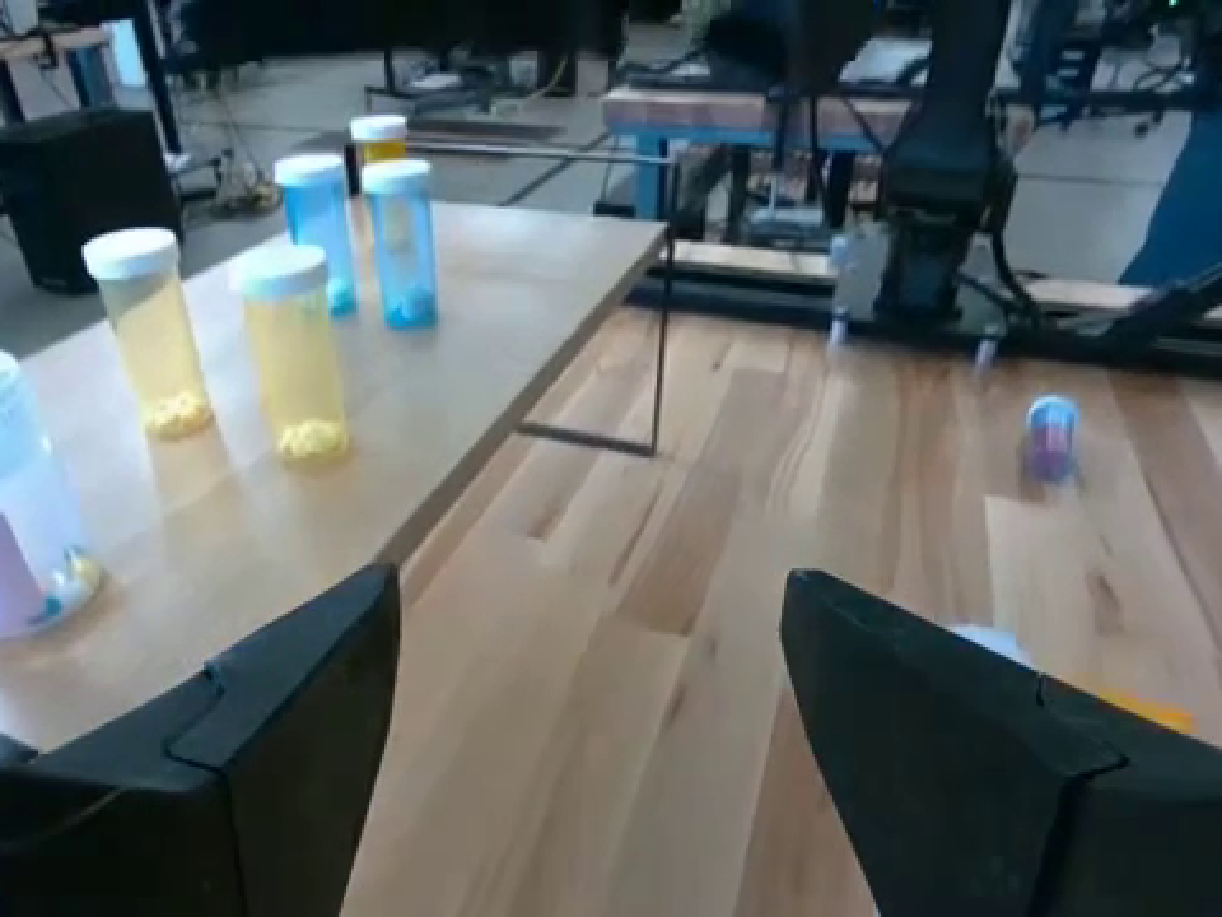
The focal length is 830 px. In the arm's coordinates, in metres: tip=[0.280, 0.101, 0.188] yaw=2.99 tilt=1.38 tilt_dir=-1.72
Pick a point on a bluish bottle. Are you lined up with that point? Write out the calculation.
Bluish bottle: pixel (309, 177)
Where the gripper would land, going straight down: below the picture
Gap right in the picture ≈ -0.099 m
Gap up in the picture ≈ 0.253 m
Picture right, in the arm's axes = (cos(yaw), sin(yaw)) = (cos(2.99), sin(2.99)) = (-0.989, 0.151)
Picture up, in the arm's axes = (-sin(yaw), cos(yaw)) = (-0.151, -0.989)
Move = gap right × picture right + gap up × picture up = -0.099 × (-0.989, 0.151) + 0.253 × (-0.151, -0.989) = (0.060, -0.265) m
New position = tip + move = (0.280, 0.101) + (0.060, -0.265) = (0.340, -0.164) m
Distance to move = √(0.060² + (-0.265)²) = 0.272 m
Lined up (within 0.02 m)? 0.272 ≥ 0.02, so no
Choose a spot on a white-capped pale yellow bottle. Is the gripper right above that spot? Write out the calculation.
White-capped pale yellow bottle: pixel (281, 271)
Where the gripper would land, going straight down: below the picture
Gap right in the picture ≈ -0.079 m
Gap up in the picture ≈ 0.136 m
Picture right, in the arm's axes = (cos(yaw), sin(yaw)) = (cos(2.99), sin(2.99)) = (-0.989, 0.151)
Picture up, in the arm's axes = (-sin(yaw), cos(yaw)) = (-0.151, -0.989)
Move = gap right × picture right + gap up × picture up = -0.079 × (-0.989, 0.151) + 0.136 × (-0.151, -0.989) = (0.058, -0.146) m
New position = tip + move = (0.280, 0.101) + (0.058, -0.146) = (0.338, -0.045) m
Distance to move = √(0.058² + (-0.146)²) = 0.157 m
Lined up (within 0.02 m)? 0.157 ≥ 0.02, so no
